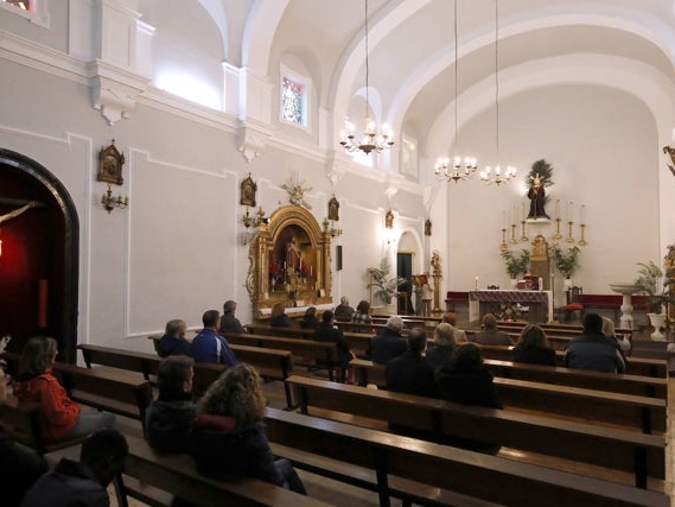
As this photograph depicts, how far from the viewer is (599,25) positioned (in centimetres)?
1133

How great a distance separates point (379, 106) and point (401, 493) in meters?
11.9

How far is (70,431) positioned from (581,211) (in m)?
14.3

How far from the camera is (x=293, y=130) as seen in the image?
1073 cm

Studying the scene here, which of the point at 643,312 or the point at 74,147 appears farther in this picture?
the point at 643,312

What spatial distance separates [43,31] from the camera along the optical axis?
6383 mm

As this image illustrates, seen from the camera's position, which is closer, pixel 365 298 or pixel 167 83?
pixel 167 83

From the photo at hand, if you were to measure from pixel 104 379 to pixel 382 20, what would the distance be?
9460mm

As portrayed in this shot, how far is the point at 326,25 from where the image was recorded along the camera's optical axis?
10.8 meters

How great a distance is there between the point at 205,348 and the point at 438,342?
215 centimetres

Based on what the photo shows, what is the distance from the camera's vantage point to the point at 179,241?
26.7 ft

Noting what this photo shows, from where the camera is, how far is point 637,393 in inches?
154

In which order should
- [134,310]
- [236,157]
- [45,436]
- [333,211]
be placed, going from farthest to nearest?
[333,211], [236,157], [134,310], [45,436]

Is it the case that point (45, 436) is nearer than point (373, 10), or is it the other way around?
point (45, 436)

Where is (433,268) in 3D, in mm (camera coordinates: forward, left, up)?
(15558, -2983, -478)

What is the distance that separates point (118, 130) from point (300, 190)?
4.12 metres

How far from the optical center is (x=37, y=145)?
6321 mm

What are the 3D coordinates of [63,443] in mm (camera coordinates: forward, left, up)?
(3360, 1848, -1279)

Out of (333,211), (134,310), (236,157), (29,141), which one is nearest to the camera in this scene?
(29,141)

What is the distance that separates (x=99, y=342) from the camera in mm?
6882

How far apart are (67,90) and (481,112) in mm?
12100

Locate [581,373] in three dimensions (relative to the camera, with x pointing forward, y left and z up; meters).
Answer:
(4.12, -2.01, -0.98)

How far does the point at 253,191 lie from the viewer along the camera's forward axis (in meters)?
9.49
